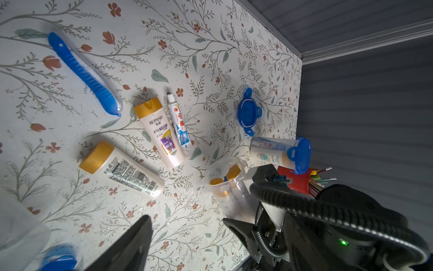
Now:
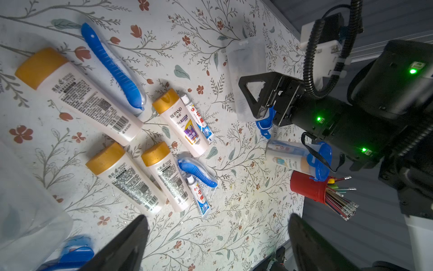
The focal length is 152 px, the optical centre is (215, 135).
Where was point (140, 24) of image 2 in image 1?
[112, 31]
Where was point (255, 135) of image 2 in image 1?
[239, 134]
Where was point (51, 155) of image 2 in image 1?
[24, 168]
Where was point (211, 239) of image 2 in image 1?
[199, 237]
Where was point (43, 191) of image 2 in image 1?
[16, 205]
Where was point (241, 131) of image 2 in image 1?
[224, 131]
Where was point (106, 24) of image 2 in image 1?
[75, 32]
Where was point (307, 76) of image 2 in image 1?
moved
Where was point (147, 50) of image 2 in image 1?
[121, 56]
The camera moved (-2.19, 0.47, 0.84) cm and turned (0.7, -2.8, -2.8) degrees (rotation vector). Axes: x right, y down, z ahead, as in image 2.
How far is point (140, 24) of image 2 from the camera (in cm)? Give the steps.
Same point in image 1: (112, 31)
Lens distortion: small, but non-square pixels can throw off triangulation
Estimated depth ≈ 22.0 cm
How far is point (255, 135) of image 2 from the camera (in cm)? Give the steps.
Same point in image 1: (239, 134)
Lens distortion: small
Corrected for the turn = (239, 134) rotated by (-0.7, 2.8, 2.8) degrees = (247, 137)
Parallax in x = 247 - 255 = -8 px, too small to triangulate
Estimated depth ≈ 41.8 cm
